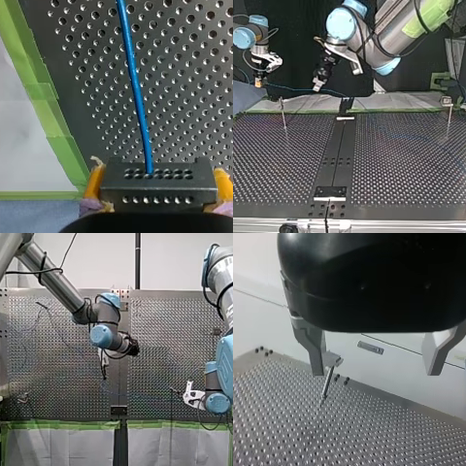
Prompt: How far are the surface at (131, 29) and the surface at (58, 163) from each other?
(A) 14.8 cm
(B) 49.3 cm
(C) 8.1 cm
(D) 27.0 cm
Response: (D)

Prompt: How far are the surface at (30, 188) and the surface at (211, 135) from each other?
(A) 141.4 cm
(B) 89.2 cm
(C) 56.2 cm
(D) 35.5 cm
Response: (D)

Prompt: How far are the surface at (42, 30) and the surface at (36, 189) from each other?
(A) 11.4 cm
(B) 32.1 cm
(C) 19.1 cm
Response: (B)

